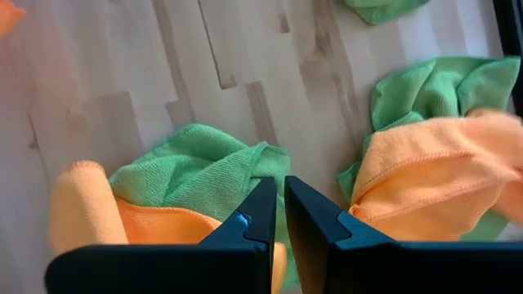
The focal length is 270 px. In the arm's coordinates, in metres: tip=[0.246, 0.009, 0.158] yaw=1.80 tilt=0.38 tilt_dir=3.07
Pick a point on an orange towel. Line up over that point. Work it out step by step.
Orange towel: at (440, 174)
Where the gripper would land: (254, 167)
Offset right in the image ≈ 0.168 m
Offset up in the image ≈ -0.006 m
Image right, in the arm's axes = (cos(yaw), sin(yaw)) = (cos(1.80), sin(1.80)) = (-0.227, 0.974)
Image up, in the arm's axes = (-sin(yaw), cos(yaw)) = (-0.974, -0.227)
Move = offset right × image right + offset up × image up = 0.168 × (-0.227, 0.974) + (-0.006) × (-0.974, -0.227) = (-0.032, 0.165) m
New position = tip + move = (0.246, 0.009) + (-0.032, 0.165) = (0.214, 0.174) m
Distance to move = √((-0.032)² + 0.165²) = 0.168 m
Lined up before moving (within 0.02 m)? 0.168 ≥ 0.02, so no
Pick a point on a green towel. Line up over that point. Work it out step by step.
Green towel: at (198, 172)
Where the gripper would land: (254, 167)
Offset right in the image ≈ -0.048 m
Offset up in the image ≈ -0.005 m
Image right, in the arm's axes = (cos(yaw), sin(yaw)) = (cos(1.80), sin(1.80)) = (-0.227, 0.974)
Image up, in the arm's axes = (-sin(yaw), cos(yaw)) = (-0.974, -0.227)
Move = offset right × image right + offset up × image up = -0.048 × (-0.227, 0.974) + (-0.005) × (-0.974, -0.227) = (0.016, -0.046) m
New position = tip + move = (0.246, 0.009) + (0.016, -0.046) = (0.262, -0.037) m
Distance to move = √(0.016² + (-0.046)²) = 0.049 m
Lined up before moving (within 0.02 m)? 0.049 ≥ 0.02, so no
